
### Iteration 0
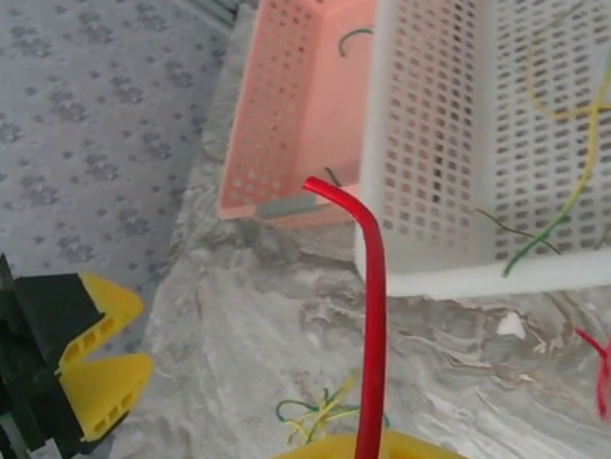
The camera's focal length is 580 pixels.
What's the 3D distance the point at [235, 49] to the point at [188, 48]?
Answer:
3.8 inches
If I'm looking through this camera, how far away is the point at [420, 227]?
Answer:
15.8 inches
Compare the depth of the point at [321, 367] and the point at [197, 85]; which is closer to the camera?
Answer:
the point at [321, 367]

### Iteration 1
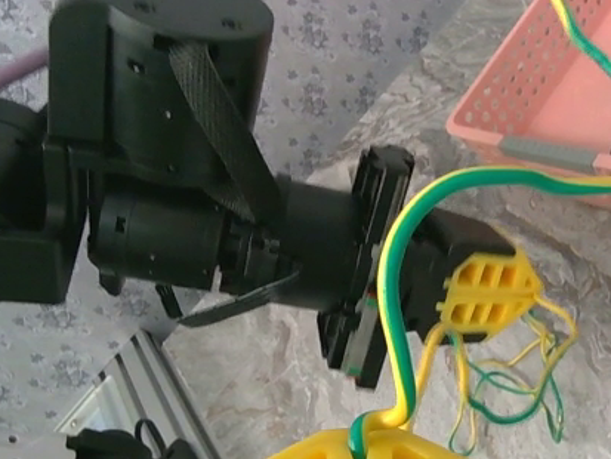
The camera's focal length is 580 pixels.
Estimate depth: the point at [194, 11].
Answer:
7.4 inches
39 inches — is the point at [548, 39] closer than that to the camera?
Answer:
yes
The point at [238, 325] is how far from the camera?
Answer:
25.1 inches
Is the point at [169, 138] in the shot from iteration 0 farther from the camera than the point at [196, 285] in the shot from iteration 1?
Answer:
yes
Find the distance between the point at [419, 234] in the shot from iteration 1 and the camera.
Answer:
10.0 inches

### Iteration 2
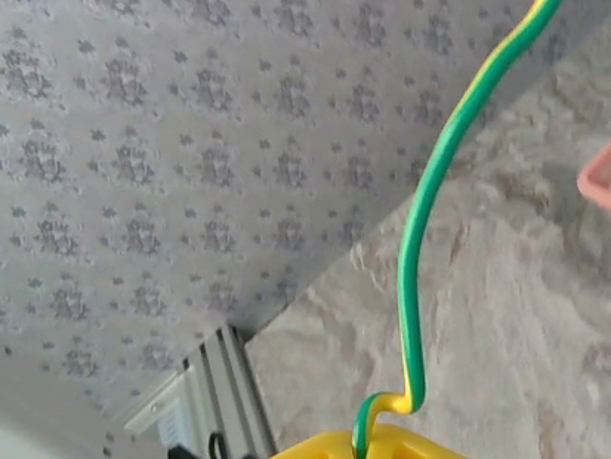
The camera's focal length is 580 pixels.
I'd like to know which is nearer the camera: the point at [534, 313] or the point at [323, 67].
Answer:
the point at [534, 313]

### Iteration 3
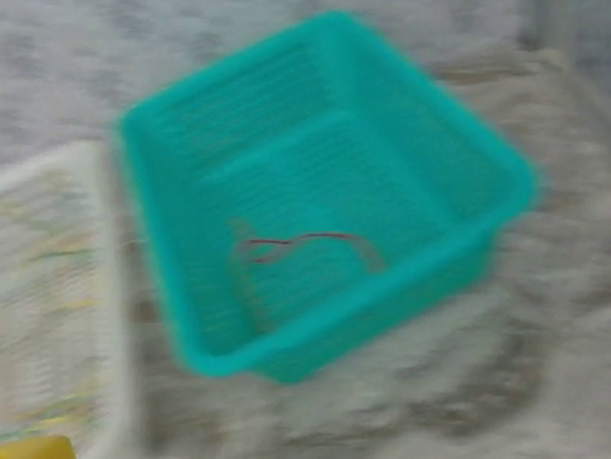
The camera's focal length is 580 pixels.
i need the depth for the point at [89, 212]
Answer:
24.9 inches
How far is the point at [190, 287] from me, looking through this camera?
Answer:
16.8 inches
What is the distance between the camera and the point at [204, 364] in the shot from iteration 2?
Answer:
28.7 inches
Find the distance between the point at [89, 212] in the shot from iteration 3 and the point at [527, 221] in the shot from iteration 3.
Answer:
17.5 inches
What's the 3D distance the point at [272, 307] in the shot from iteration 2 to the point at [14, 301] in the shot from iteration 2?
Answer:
11.8 inches
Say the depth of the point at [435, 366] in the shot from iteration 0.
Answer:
17.0 inches
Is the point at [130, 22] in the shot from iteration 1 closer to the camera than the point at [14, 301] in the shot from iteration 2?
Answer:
yes
